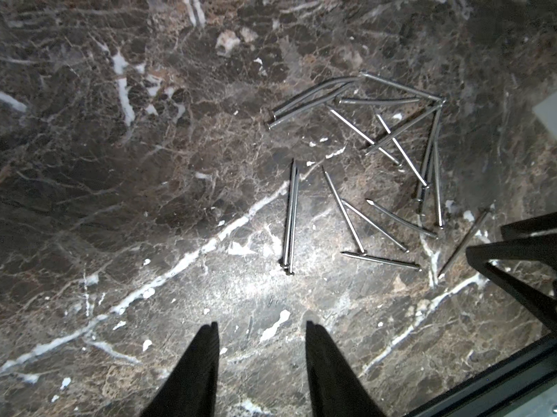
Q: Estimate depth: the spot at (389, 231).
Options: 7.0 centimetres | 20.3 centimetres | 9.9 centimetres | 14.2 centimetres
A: 20.3 centimetres
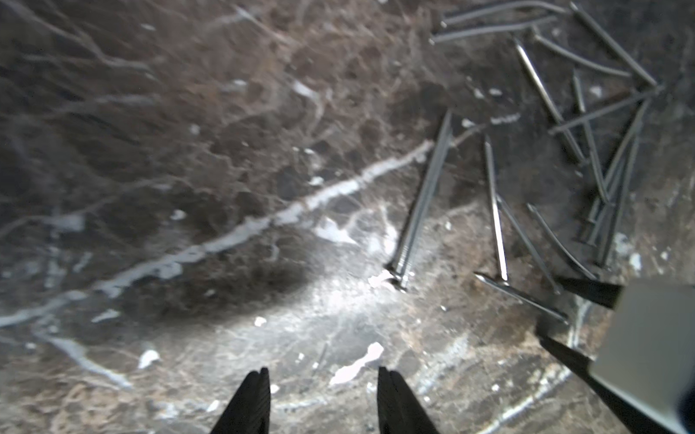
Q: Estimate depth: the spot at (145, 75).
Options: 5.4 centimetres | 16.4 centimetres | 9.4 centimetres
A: 9.4 centimetres
